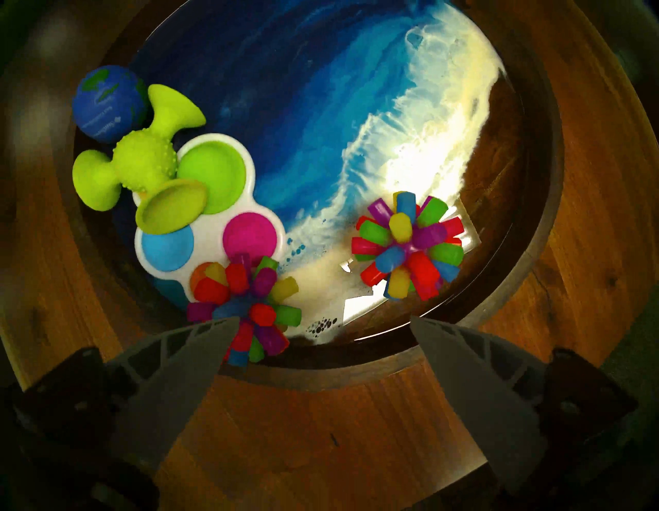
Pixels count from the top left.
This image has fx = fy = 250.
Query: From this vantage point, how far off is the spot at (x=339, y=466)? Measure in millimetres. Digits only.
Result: 219
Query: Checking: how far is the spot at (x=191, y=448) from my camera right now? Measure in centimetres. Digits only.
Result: 21.6
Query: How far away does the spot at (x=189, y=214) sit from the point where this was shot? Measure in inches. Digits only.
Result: 6.9
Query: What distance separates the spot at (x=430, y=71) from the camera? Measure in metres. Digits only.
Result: 0.201
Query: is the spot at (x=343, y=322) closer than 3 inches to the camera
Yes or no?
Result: No
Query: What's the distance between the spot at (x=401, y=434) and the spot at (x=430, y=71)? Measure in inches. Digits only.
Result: 13.3
